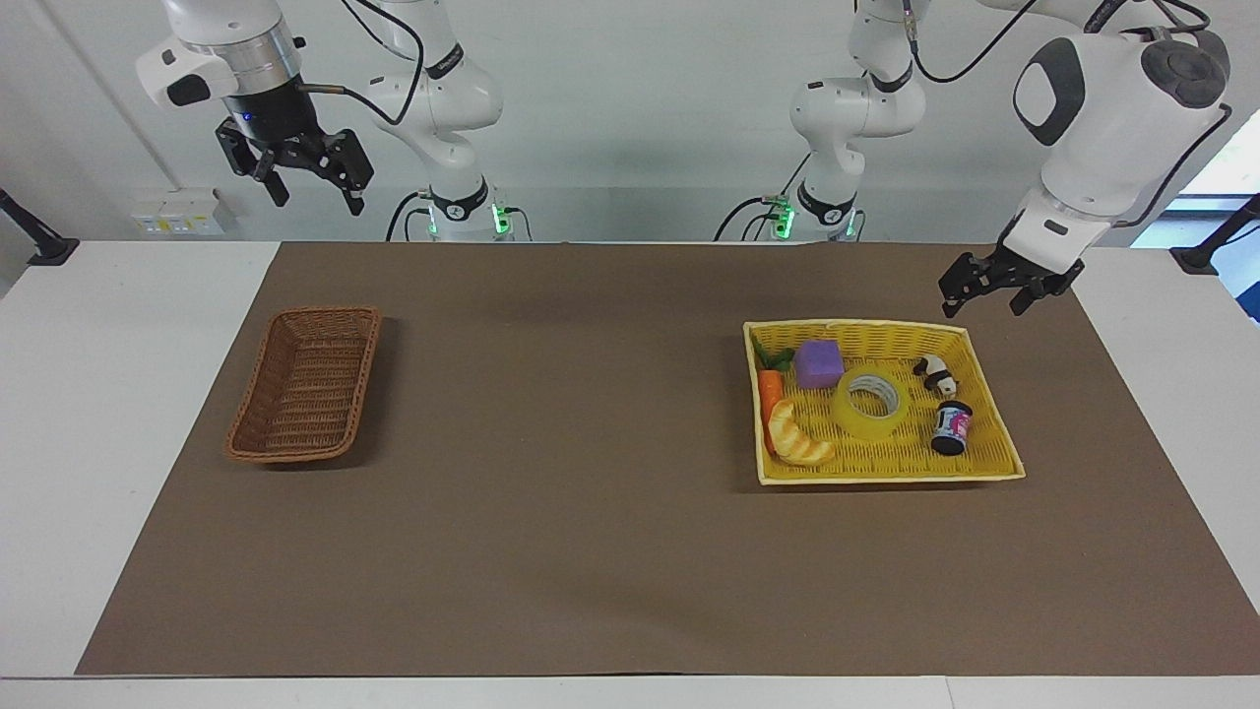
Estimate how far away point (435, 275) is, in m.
1.193
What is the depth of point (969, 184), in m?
1.924
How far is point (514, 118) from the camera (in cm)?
170.9
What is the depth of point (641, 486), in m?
0.933
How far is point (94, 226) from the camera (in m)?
1.982
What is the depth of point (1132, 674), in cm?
79.0
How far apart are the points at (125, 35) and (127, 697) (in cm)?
155.1
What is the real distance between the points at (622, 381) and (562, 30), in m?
0.992
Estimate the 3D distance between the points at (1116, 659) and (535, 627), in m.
0.774
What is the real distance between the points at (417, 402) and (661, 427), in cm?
41.3
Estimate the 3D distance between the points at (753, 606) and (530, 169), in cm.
145.3
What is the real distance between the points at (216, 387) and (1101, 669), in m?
1.390
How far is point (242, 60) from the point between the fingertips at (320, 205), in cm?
20.2
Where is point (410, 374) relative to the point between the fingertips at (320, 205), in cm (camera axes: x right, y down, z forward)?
-2.0, 20.9, 34.5
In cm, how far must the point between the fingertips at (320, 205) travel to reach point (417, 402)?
40.4
